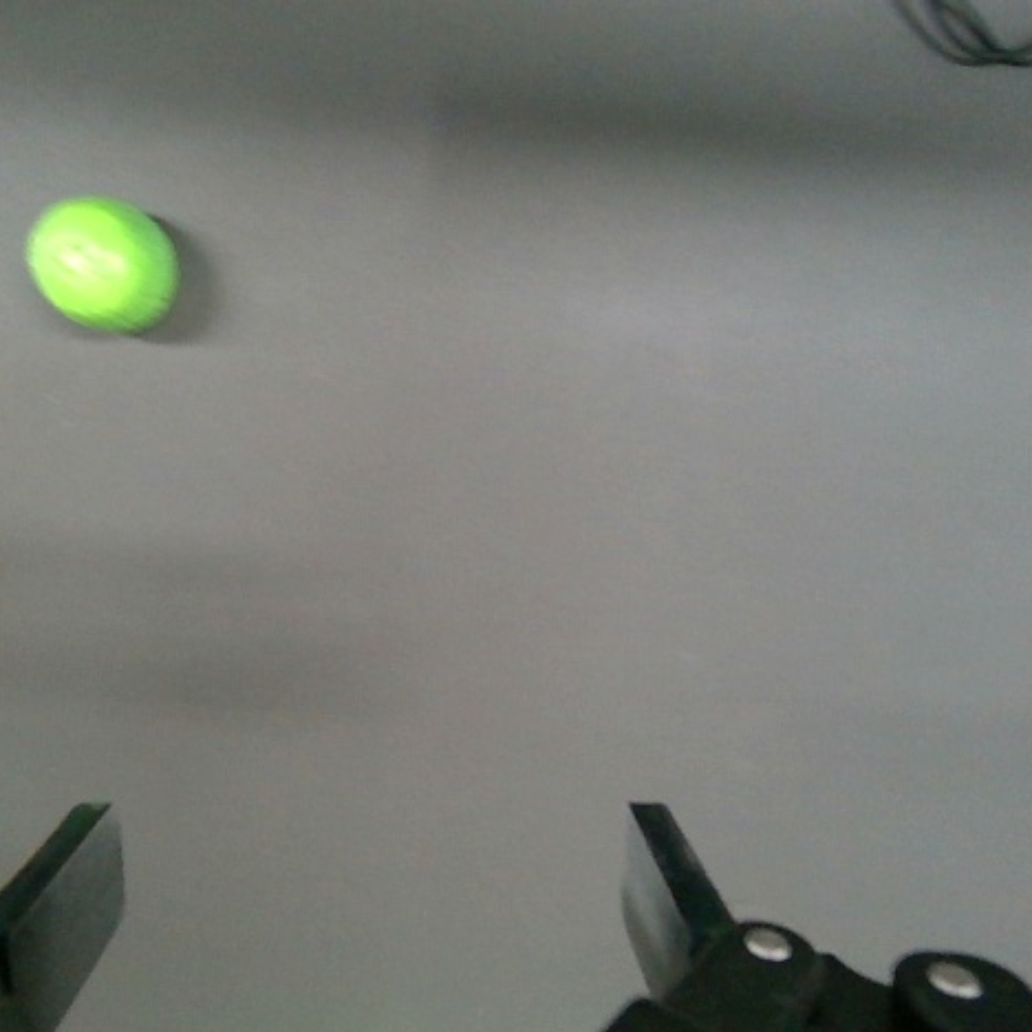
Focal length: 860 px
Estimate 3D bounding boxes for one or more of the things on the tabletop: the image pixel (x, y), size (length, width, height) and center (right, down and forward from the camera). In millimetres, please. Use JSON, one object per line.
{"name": "green ball", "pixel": [104, 263], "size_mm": [74, 71, 63], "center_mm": [-240, -148, 484]}

